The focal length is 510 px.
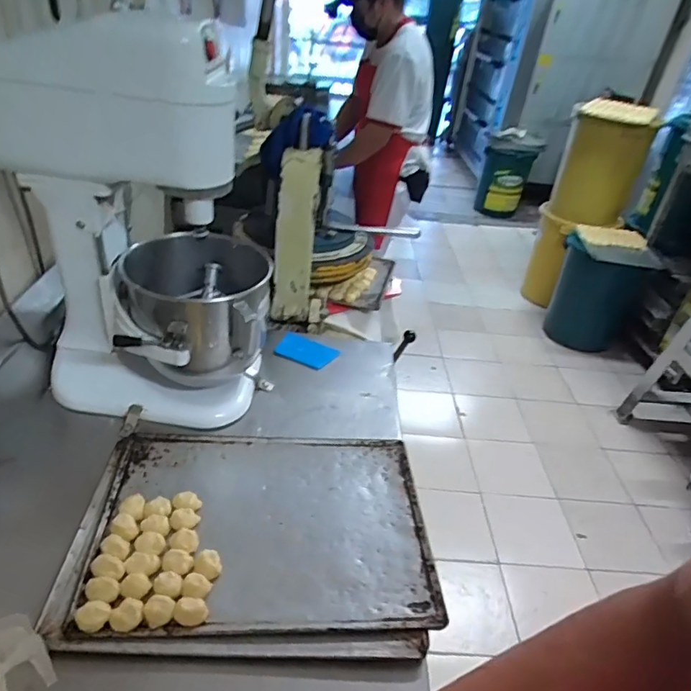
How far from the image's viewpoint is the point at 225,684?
53.6 cm

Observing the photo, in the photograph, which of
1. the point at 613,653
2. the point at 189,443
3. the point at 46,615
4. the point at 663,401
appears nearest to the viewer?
the point at 613,653

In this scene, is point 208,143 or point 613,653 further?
point 208,143

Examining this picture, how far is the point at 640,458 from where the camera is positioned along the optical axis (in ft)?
6.89

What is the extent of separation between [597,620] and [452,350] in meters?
2.29

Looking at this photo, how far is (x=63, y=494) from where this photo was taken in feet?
2.60

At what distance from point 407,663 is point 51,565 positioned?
1.741 ft

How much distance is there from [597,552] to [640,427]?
30.88 inches

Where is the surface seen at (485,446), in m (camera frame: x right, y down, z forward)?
(0.567, 0.413, 2.056)

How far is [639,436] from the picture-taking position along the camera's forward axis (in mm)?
2211

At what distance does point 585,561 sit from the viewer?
1677 mm

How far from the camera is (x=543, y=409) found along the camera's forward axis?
228.1 centimetres

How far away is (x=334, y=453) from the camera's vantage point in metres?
0.84

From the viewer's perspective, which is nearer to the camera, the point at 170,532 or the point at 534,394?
the point at 170,532

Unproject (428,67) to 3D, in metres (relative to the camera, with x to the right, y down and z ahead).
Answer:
(0.293, -0.983, 1.897)

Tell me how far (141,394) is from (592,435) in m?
1.94

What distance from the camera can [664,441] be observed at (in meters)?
2.20

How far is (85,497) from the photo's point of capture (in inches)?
31.85

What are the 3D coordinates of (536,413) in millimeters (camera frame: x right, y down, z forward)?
(840, 303, 2249)

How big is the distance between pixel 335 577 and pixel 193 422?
375 mm

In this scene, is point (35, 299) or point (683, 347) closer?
point (35, 299)

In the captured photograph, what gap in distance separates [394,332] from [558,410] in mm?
1220

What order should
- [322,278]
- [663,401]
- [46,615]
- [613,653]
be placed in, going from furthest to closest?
[663,401]
[322,278]
[46,615]
[613,653]
